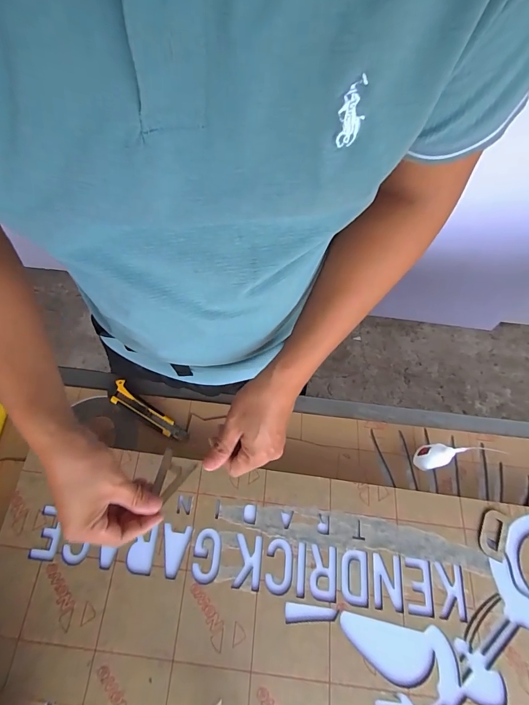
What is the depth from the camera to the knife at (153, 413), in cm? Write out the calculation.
Opposite edges: (114, 382), (184, 439)
Actual size across the view ≈ 15.6 cm
Size in pixels = √((184 − 114)² + (439 − 382)²) = 90 px
Focal length ≈ 350 px
Depth = focal length × actual size / size in pixels = 350 × 15.6 / 90 = 60.7 cm
